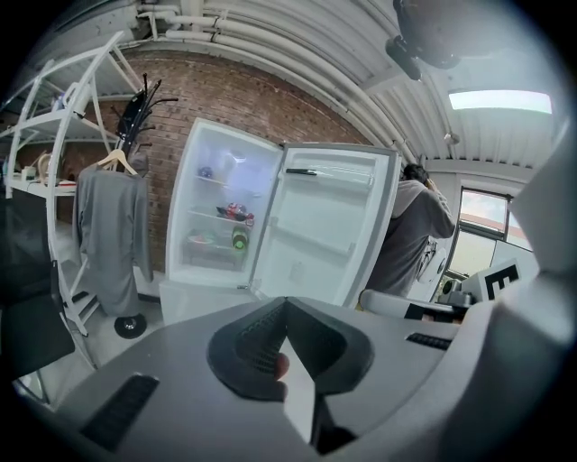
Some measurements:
Prompt: How far back from the lens is the surface at column 228, row 289? Roughly is fine.
Response: roughly 698 mm

Prompt: Estimate the camera's range to the surface at column 331, row 259. Roughly is fine.
Response: roughly 480 mm

Prompt: Estimate the distance from the camera to the surface at column 257, row 196. Roughly is fine.
Response: roughly 853 mm

